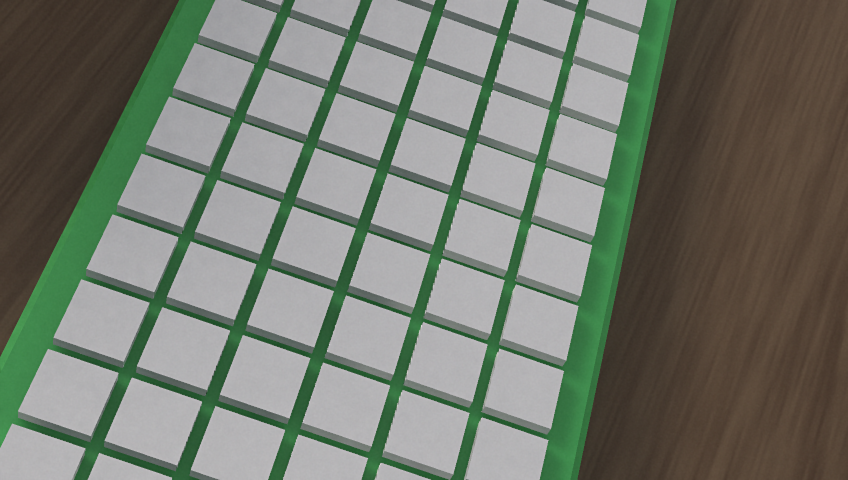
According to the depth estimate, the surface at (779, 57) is 44.2 centimeters from the camera.
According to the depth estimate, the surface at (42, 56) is 37.8 centimeters from the camera.
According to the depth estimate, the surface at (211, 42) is 37.3 centimeters from the camera.
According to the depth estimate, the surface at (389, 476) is 31.7 centimeters from the camera.
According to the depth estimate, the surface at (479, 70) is 38.8 centimeters from the camera.
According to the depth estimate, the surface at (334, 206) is 35.3 centimeters from the camera.
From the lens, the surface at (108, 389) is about 31.3 centimeters away.
